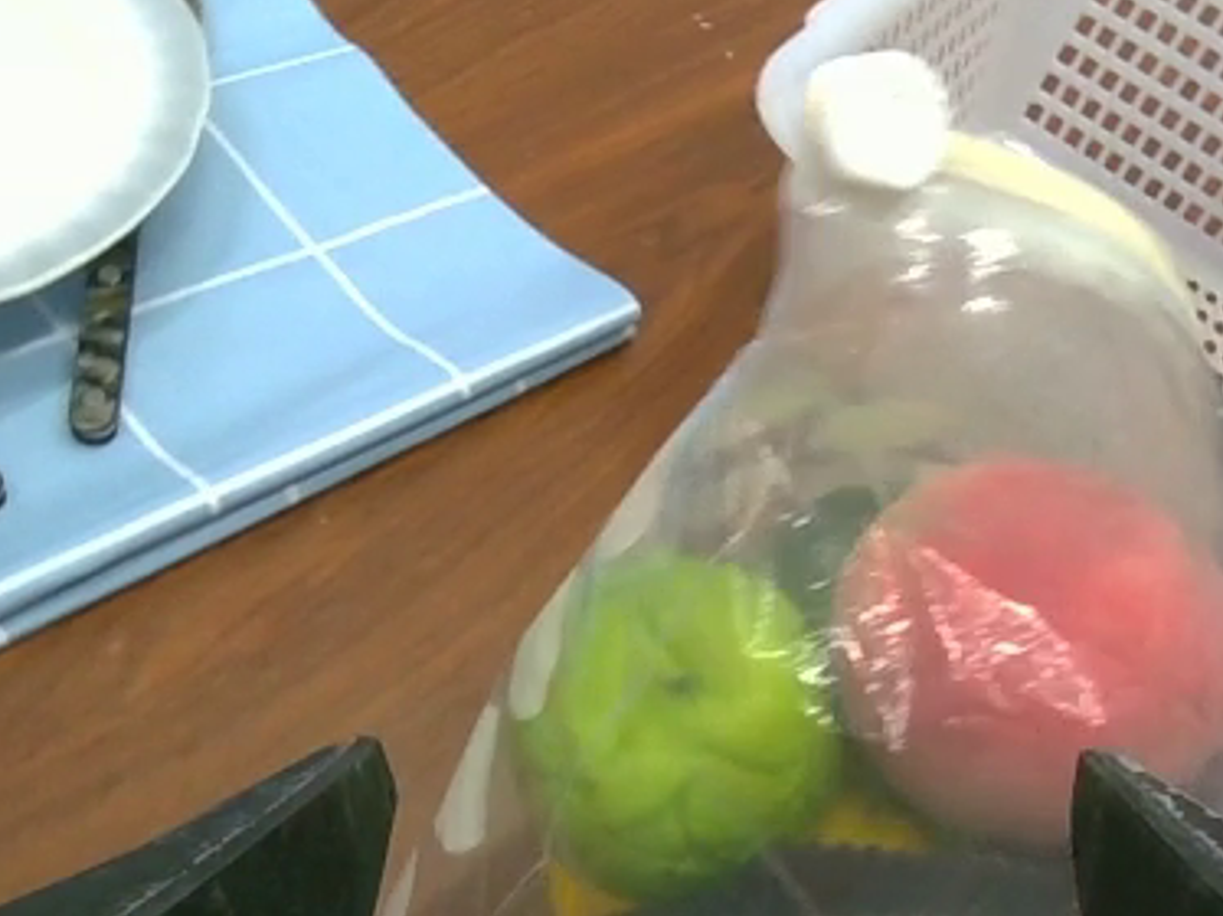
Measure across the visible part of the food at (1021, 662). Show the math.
Actual span ≈ 6.0 cm
Edge pixels: (888, 771), (1182, 532)
Span in pixels = √((1182 - 888)² + (771 - 532)²) = 379 px
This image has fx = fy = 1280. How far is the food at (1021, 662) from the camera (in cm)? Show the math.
Depth = focal length × actual span / span in pixels = 1280 × 6.0 / 379 = 20.3 cm
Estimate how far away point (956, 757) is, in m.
0.188
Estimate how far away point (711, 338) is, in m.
0.455
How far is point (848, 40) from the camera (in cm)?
40.7
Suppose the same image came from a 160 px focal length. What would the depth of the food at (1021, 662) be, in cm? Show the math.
Depth = focal length × actual span / span in pixels = 160 × 6.0 / 379 = 2.5 cm
